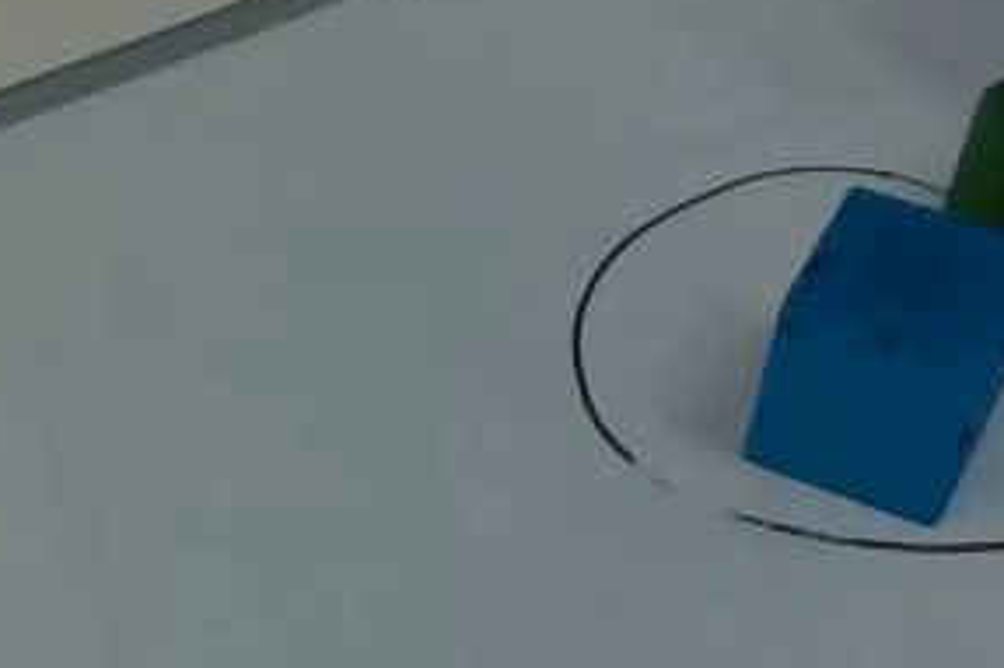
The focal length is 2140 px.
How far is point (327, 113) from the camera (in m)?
0.622
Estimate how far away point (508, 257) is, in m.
0.577
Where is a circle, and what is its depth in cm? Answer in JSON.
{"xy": [676, 313], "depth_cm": 56.0}
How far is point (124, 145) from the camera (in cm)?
61.6
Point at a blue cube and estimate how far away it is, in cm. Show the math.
Location: (911, 306)
Endpoints: (840, 492), (945, 218)
Span in the image = √((945 - 840)² + (492 - 218)²) = 293 px
Physical span ≈ 6.6 cm
Distance from the camera = focal length · physical span / span in the image = 2140 · 6.6 / 293 = 48.2 cm
